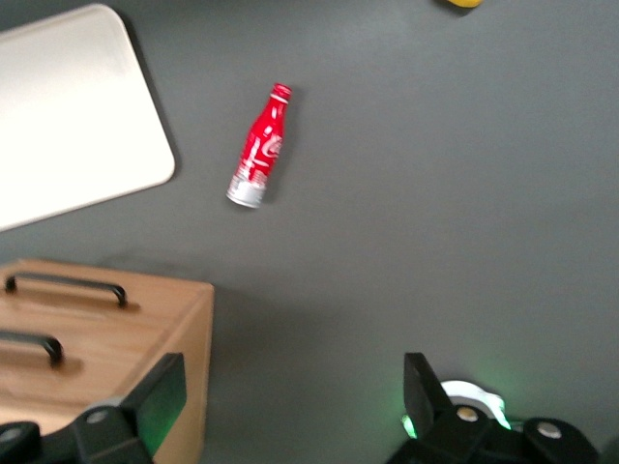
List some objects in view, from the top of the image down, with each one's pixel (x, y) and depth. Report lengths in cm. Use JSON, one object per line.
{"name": "white tray", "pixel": [80, 126], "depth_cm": 58.9}
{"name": "red bottle", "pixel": [261, 150], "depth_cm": 55.2}
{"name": "wooden drawer box", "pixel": [107, 348], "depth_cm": 44.0}

